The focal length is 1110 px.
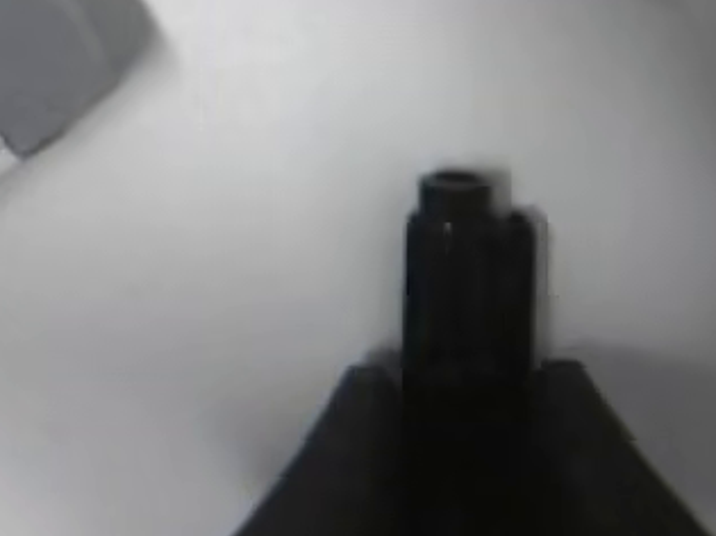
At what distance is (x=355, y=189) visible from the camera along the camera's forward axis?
11.5 centimetres

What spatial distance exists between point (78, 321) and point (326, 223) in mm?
28

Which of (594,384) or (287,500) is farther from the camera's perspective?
(594,384)

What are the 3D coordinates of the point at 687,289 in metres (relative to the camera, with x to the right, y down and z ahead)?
(0.035, 0.002, 0.115)

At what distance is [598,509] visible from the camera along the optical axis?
87mm

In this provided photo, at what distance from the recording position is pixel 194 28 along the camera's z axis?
0.111 m

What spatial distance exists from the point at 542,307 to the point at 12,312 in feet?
0.182

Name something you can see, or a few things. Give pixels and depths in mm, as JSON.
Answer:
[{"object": "pen", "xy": [471, 271], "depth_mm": 108}]

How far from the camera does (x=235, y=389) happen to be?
0.403ft

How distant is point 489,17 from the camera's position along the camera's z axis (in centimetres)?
10.8

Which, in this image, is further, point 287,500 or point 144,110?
point 144,110

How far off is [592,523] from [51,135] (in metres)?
0.061

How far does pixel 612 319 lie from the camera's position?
0.382 ft

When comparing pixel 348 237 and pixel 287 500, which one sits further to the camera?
pixel 348 237

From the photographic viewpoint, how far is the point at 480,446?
0.374ft

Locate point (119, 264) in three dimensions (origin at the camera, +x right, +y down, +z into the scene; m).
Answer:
(-0.024, 0.000, 0.119)

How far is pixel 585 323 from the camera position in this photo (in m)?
0.117

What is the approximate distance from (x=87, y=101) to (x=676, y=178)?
58 mm
